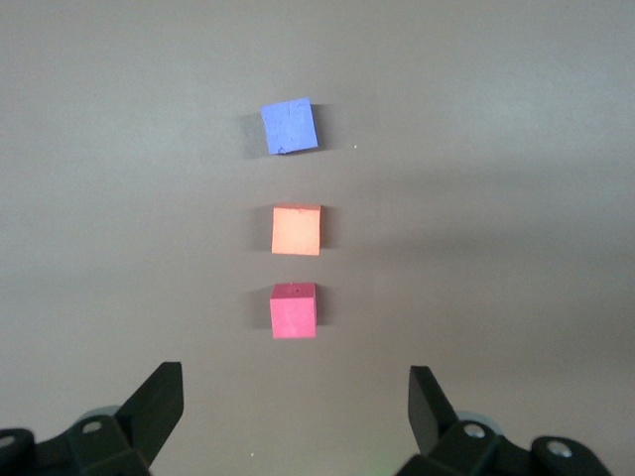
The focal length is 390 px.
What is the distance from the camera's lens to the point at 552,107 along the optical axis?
0.518 m

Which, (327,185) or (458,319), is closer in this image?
(327,185)

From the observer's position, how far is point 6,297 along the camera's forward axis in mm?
585

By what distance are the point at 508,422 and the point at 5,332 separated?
0.820 metres

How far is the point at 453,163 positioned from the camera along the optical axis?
53.6 cm

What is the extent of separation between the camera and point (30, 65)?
0.512m

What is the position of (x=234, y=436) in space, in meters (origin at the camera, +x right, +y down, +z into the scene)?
(-0.144, 0.326, 0.640)

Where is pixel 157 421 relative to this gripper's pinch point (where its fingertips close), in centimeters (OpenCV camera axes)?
(-4.4, -0.2, -3.7)

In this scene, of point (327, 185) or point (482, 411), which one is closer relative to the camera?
point (327, 185)

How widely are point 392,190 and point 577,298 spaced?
13.04 inches

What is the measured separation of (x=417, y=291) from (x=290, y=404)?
0.906 feet

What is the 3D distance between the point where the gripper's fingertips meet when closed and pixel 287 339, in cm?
44.6

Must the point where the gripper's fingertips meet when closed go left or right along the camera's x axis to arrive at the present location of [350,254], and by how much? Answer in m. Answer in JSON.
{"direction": "right", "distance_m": 0.055}

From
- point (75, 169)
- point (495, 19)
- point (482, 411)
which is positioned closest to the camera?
point (495, 19)

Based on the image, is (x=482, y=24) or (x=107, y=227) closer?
(x=482, y=24)

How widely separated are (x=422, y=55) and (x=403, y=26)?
0.044 metres

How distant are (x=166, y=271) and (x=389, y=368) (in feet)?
1.234

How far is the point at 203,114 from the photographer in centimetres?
52.4

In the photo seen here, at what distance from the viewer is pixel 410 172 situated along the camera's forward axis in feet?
1.771

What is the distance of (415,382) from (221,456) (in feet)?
2.070

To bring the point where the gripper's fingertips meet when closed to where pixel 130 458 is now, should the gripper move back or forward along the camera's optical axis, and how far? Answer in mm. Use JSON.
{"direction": "back", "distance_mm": 79}

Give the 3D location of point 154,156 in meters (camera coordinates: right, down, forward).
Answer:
(-0.234, -0.121, 0.537)

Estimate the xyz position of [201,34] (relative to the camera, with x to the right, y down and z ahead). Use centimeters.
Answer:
(-15.6, -27.4, 50.2)

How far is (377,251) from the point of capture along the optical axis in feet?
1.856

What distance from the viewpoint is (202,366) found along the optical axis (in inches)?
24.06

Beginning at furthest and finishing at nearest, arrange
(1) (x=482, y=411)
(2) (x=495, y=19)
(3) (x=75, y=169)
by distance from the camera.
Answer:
(1) (x=482, y=411), (3) (x=75, y=169), (2) (x=495, y=19)

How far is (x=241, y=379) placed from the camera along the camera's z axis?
0.616 m
